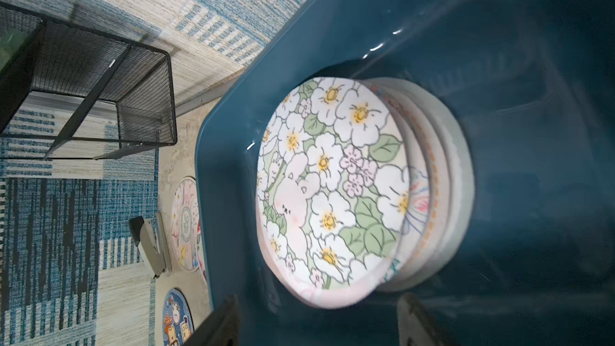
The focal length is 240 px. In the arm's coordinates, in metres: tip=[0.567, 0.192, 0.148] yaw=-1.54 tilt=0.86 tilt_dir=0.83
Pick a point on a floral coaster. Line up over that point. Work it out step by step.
Floral coaster: at (333, 183)
Where the gripper would land: (408, 263)
Offset right in the picture ~ -0.058 m
Offset up in the picture ~ 0.056 m
Picture right, in the arm's axes = (cos(yaw), sin(yaw)) = (cos(-1.54), sin(-1.54)) = (0.031, -1.000)
Picture up, in the arm's axes = (-sin(yaw), cos(yaw)) = (1.000, 0.031)
Move = offset right * picture right + offset up * picture up = -0.058 * (0.031, -1.000) + 0.056 * (1.000, 0.031) = (0.054, 0.060) m
New position = tip + move = (0.567, 0.192) + (0.054, 0.060) = (0.621, 0.252) m
Distance to move = sqrt(0.054**2 + 0.060**2) = 0.081 m
Lined up before the move (within 0.02 m)? 0.081 >= 0.02, so no
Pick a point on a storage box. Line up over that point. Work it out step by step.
Storage box: at (531, 79)
Where the gripper would land: (408, 263)
Offset right in the picture ~ 0.075 m
Offset up in the picture ~ 0.115 m
Picture right, in the arm's axes = (cos(yaw), sin(yaw)) = (cos(-1.54), sin(-1.54)) = (0.031, -1.000)
Picture up, in the arm's axes = (-sin(yaw), cos(yaw)) = (1.000, 0.031)
Move = offset right * picture right + offset up * picture up = 0.075 * (0.031, -1.000) + 0.115 * (1.000, 0.031) = (0.117, -0.071) m
New position = tip + move = (0.567, 0.192) + (0.117, -0.071) = (0.684, 0.121) m
Distance to move = sqrt(0.117**2 + (-0.071)**2) = 0.137 m
Lined up before the move (within 0.02 m)? 0.137 >= 0.02, so no
